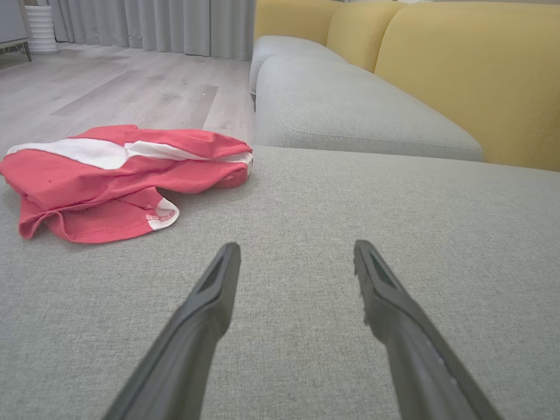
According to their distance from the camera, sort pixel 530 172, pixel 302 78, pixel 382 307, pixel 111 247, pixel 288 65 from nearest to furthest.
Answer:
1. pixel 382 307
2. pixel 111 247
3. pixel 530 172
4. pixel 302 78
5. pixel 288 65

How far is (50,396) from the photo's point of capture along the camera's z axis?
0.151 meters

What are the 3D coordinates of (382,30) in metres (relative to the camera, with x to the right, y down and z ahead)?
(0.538, -0.947, 1.548)

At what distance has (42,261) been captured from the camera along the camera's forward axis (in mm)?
223

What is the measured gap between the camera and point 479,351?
18.9 cm

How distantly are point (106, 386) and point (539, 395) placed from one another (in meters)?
0.268

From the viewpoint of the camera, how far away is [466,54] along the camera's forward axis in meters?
0.894

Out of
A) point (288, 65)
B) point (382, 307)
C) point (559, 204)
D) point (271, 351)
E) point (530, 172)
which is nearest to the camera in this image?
point (382, 307)

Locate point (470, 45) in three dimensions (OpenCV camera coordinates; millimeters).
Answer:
(587, -509, 880)

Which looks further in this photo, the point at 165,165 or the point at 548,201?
the point at 548,201

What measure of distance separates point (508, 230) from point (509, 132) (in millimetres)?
571

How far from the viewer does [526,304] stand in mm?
223

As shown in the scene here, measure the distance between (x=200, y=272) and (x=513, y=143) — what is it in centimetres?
83.1

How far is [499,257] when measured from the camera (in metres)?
0.264

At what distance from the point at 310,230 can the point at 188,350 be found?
0.215 m

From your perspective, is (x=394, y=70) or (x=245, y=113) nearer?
(x=394, y=70)

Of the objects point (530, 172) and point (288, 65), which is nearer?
point (530, 172)

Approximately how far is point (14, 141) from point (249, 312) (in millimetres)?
1506

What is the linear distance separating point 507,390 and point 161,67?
3.086 meters

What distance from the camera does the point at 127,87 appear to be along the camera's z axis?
2.016 metres

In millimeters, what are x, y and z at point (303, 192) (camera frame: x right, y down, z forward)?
(26, -19, 329)

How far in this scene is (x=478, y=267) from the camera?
0.251 metres

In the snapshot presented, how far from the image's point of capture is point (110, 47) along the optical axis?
10.810ft
